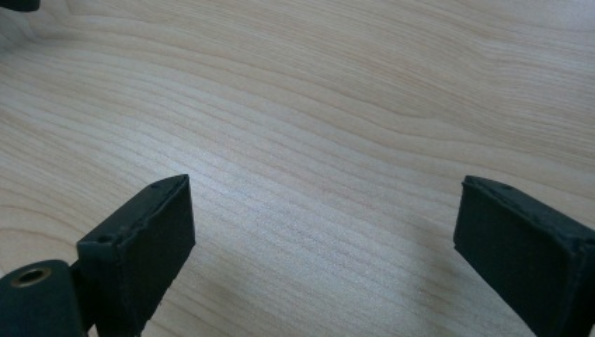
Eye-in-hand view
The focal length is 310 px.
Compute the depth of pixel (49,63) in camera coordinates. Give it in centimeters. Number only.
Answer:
17.1
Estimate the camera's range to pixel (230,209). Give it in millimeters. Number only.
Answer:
122
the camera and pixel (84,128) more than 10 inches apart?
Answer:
no
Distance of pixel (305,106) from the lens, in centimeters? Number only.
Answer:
14.4
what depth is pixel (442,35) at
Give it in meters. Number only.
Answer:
0.159
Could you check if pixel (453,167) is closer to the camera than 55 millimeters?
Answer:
no
